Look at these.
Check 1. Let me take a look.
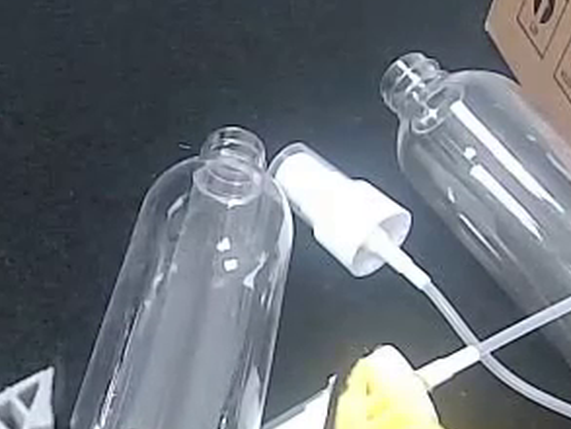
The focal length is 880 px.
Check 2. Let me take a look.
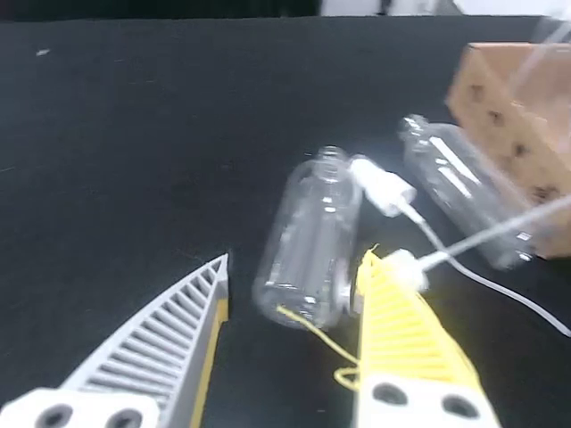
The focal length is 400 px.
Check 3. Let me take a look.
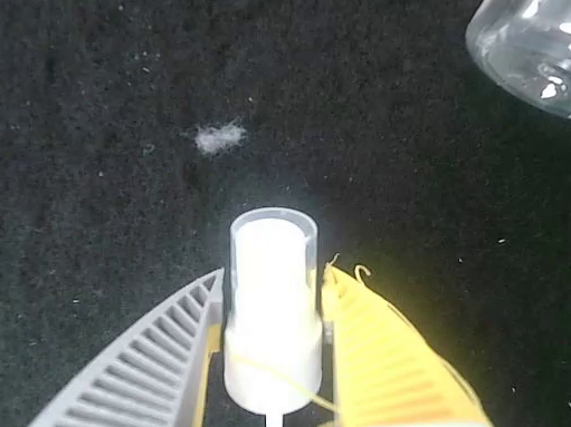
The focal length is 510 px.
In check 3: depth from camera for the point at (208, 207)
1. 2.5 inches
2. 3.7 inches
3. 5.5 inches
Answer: 3
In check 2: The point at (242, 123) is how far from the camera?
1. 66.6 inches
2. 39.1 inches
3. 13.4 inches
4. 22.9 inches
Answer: 3
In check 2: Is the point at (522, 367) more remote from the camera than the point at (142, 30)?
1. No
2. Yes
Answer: 1
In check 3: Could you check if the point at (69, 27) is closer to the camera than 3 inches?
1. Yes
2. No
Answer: 2
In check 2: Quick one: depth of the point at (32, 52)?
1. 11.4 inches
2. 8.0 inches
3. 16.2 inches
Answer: 3
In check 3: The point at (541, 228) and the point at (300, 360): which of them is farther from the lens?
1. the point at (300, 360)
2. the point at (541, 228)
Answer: 2
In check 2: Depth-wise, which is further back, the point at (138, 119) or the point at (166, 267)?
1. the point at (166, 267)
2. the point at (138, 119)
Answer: 2
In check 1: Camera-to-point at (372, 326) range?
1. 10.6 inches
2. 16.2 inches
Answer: 1
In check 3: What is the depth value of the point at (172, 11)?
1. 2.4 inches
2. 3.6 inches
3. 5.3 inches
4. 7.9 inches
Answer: 3
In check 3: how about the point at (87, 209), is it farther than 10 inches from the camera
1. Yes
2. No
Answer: 2
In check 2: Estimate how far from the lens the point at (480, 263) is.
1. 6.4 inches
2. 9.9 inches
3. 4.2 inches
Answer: 2
